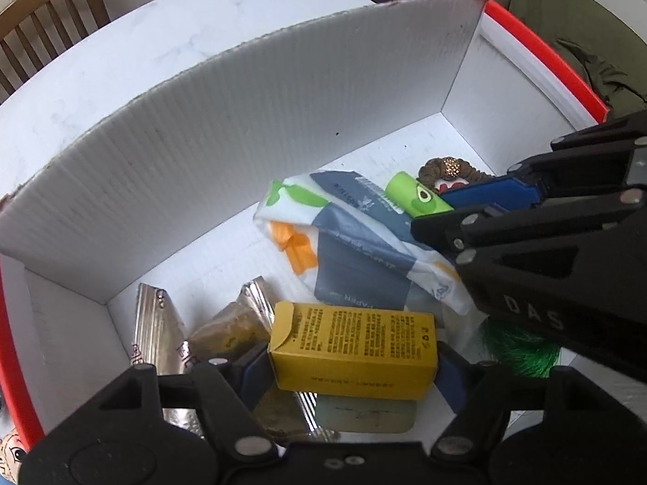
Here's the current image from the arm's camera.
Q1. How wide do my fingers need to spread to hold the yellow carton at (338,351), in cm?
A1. 4.0 cm

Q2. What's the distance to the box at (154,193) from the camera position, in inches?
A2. 5.4 in

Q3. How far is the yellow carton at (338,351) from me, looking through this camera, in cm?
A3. 13.6 cm

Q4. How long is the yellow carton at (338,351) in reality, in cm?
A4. 6.8 cm

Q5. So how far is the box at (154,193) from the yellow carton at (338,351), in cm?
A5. 11.1 cm

